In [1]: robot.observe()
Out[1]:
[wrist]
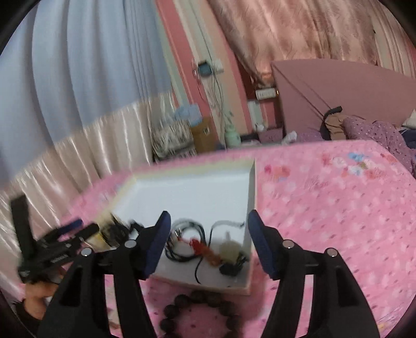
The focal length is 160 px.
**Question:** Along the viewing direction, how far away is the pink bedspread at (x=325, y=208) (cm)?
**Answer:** The pink bedspread at (x=325, y=208) sits about 18.9 cm away.

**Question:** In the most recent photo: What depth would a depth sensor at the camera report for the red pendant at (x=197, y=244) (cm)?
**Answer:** Depth: 19.5 cm.

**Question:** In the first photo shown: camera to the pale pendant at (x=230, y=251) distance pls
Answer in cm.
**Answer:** Its depth is about 19.3 cm.

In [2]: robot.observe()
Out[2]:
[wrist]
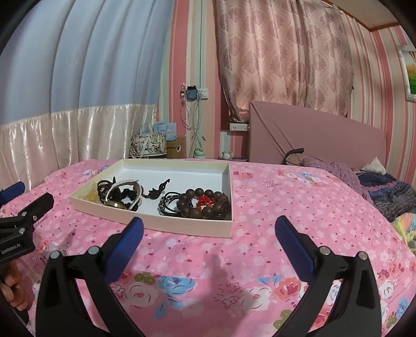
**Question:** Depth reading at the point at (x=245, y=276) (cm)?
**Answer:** 15.5 cm from the camera.

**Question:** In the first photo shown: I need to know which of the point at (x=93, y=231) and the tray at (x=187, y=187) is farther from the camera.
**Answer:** I'd go with the tray at (x=187, y=187).

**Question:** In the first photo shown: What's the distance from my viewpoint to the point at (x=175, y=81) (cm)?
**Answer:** Roughly 109.7 cm from the viewpoint.

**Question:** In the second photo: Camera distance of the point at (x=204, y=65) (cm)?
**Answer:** The depth is 110.7 cm.

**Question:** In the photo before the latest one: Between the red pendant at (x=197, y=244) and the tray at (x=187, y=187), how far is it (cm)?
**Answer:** Looks like 16.9 cm.

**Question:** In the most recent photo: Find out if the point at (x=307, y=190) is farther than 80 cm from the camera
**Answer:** No.

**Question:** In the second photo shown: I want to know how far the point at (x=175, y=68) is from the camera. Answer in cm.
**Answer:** It's 113.0 cm away.

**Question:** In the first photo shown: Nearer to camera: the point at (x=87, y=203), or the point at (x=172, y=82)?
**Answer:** That would be the point at (x=87, y=203).

